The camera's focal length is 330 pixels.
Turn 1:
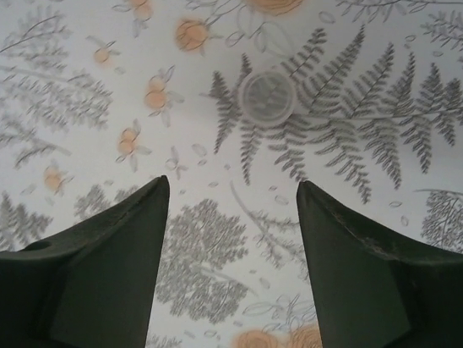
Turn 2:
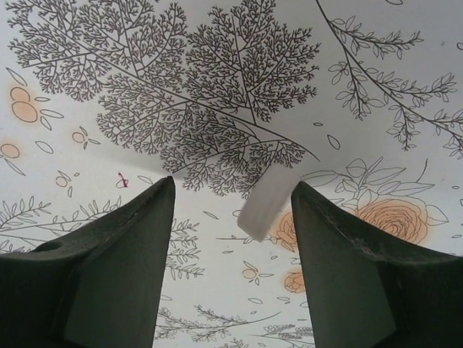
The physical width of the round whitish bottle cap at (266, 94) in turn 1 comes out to 3.3 cm.
